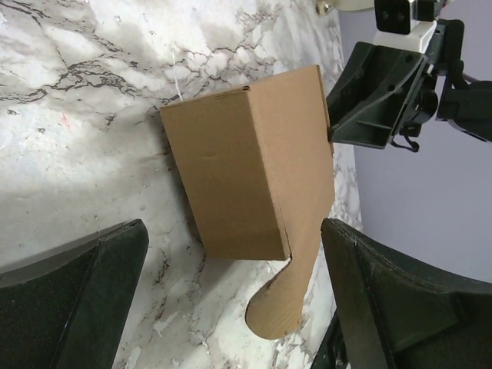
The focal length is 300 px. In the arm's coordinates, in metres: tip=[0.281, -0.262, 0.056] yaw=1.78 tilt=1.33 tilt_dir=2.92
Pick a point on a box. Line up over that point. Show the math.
Box: pixel (251, 149)
Spot straight below the gripper: (167, 229)
Error right in the image ≈ -0.006 m, ignoring height (the point only appears right of the landing spot because of the viewpoint)
Error up in the image ≈ 0.035 m
Image right, in the arm's axes = (cos(yaw), sin(yaw)) = (cos(1.78), sin(1.78)) = (-0.208, 0.978)
Image up, in the arm's axes = (-sin(yaw), cos(yaw)) = (-0.978, -0.208)
Move = error right × image right + error up × image up = -0.006 × (-0.208, 0.978) + 0.035 × (-0.978, -0.208) = (-0.033, -0.013) m
Goal = tip + move = (0.281, -0.262) + (-0.033, -0.013) = (0.248, -0.275) m
Length of the move = √((-0.033)² + (-0.013)²) = 0.035 m
Lined up to begin with (within 0.02 m)? 0.035 ≥ 0.02, so no
